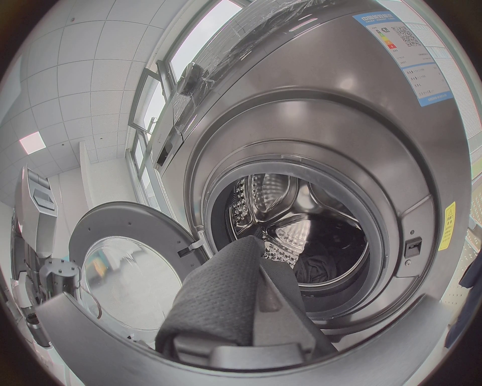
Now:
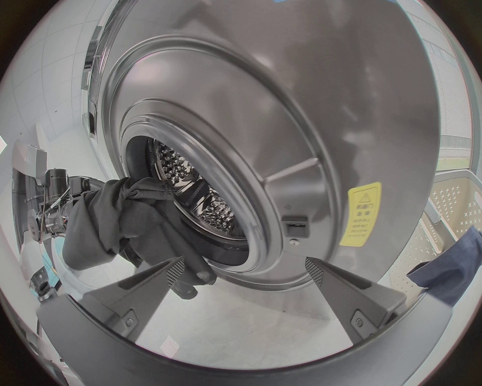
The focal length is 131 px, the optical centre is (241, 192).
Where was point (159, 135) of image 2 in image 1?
[312, 175]
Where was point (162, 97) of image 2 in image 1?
[323, 143]
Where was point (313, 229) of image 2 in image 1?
[422, 245]
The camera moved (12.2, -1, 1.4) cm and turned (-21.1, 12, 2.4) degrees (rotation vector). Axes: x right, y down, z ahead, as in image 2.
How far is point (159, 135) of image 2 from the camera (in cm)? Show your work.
Match in image 1: (312, 175)
Lens distortion: too large to triangulate
Estimated depth ~ 10.5 cm
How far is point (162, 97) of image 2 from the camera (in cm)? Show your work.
Match in image 1: (323, 143)
Lens distortion: too large to triangulate
Estimated depth ~ 8.4 cm
